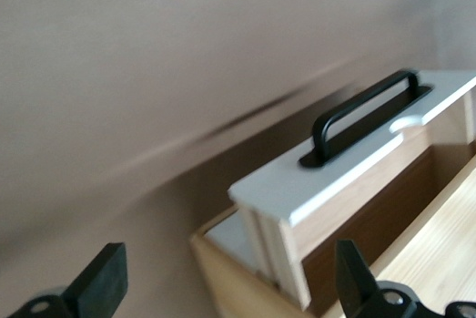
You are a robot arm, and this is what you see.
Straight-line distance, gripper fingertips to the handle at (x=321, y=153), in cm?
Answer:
16.2 centimeters
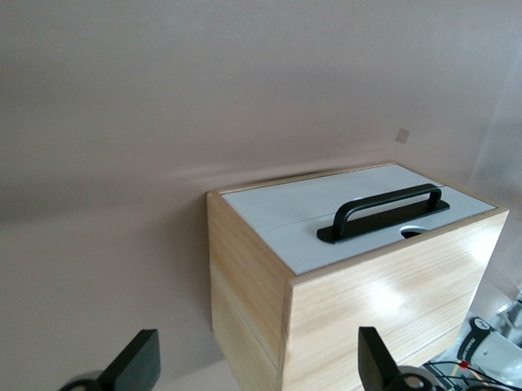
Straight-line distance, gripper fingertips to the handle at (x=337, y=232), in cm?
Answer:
19.9 centimeters
